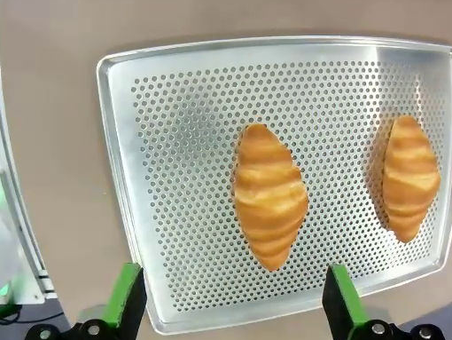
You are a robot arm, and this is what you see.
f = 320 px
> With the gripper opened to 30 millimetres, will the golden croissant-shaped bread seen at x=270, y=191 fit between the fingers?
No
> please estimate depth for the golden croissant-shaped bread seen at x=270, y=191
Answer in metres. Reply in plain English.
From the viewpoint of this photo, the golden croissant-shaped bread seen at x=270, y=191 is 0.275 metres away.
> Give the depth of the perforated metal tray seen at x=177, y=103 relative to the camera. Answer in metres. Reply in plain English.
Along the camera's viewing axis, the perforated metal tray seen at x=177, y=103 is 0.286 metres out.
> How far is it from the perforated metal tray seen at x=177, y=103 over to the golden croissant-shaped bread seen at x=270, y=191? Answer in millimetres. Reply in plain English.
A string stretched from the perforated metal tray seen at x=177, y=103 to the golden croissant-shaped bread seen at x=270, y=191 would measure 116 millimetres.
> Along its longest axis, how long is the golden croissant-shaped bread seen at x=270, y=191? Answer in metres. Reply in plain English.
The span of the golden croissant-shaped bread seen at x=270, y=191 along its longest direction is 0.127 metres.
